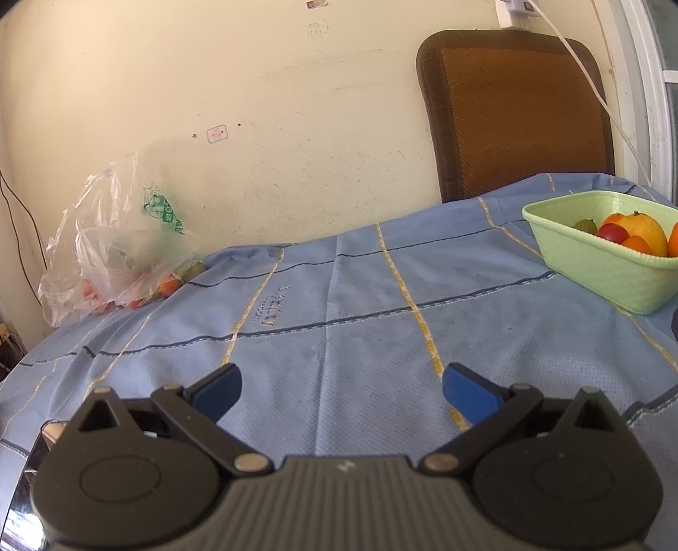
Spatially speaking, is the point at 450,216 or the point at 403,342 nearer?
the point at 403,342

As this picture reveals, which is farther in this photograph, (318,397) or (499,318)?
(499,318)

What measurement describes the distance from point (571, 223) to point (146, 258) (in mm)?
572

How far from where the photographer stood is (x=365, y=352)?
0.22m

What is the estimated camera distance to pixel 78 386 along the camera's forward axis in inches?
9.31

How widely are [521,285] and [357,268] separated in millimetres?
180

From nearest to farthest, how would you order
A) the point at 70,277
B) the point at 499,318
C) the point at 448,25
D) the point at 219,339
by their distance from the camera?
the point at 499,318 → the point at 219,339 → the point at 448,25 → the point at 70,277

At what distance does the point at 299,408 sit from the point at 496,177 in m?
0.45

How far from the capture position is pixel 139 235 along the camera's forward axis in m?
0.43

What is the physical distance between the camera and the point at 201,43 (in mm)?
380

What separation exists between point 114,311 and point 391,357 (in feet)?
1.47

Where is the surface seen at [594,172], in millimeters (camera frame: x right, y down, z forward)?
(470, -200, 434)

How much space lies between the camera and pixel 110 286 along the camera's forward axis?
37.0 cm

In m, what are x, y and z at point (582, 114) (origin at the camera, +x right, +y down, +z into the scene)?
(0.425, -0.293, 0.392)

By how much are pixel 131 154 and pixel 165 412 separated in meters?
0.53

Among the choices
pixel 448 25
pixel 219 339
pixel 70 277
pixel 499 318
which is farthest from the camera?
pixel 70 277

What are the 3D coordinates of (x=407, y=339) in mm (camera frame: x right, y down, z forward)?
(48, 44, 219)

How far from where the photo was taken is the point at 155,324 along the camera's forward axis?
0.34m

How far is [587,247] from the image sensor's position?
0.19 metres

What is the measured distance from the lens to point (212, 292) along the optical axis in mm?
404

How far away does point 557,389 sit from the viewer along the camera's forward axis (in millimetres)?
138

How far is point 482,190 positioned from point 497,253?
204mm

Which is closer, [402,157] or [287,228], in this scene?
[402,157]
